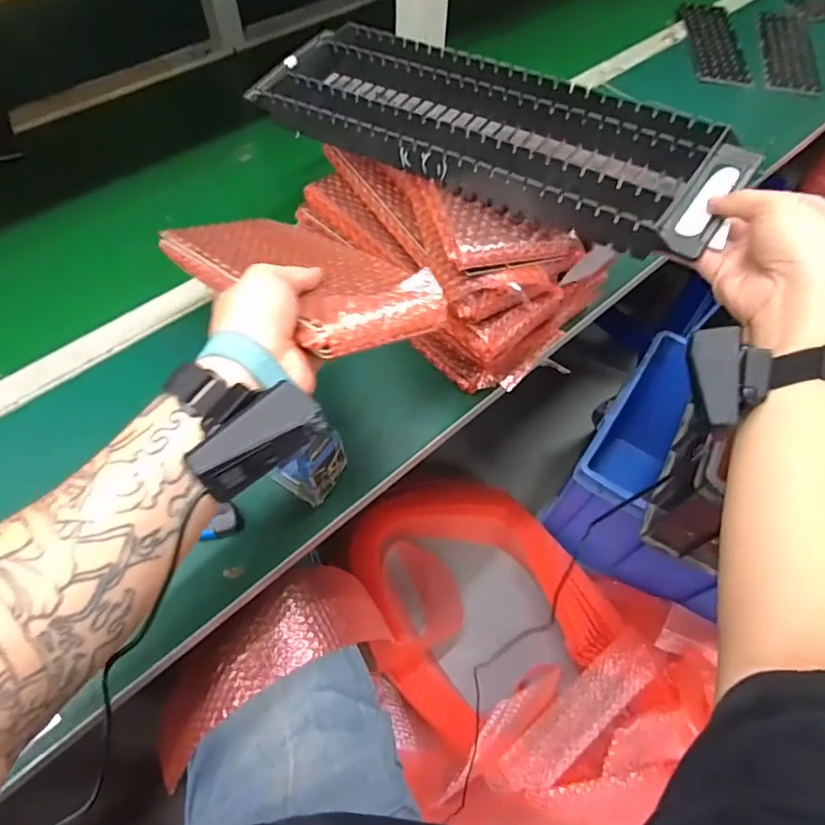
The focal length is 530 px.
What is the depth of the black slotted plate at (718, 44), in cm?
96.2
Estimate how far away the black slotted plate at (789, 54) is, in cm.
96.1
